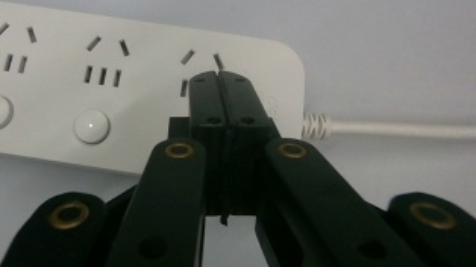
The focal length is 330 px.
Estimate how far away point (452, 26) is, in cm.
18.6
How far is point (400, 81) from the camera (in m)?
0.179
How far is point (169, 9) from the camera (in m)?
0.185
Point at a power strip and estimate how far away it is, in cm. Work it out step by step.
Location: (11, 79)
Opposite edges: (72, 163), (93, 16)
Size in pixels = √((93 - 72)² + (163 - 16)²) = 148 px
Actual size ≈ 6.7 cm
Distance = focal length · actual size / size in pixels = 330 · 6.7 / 148 = 14.9 cm
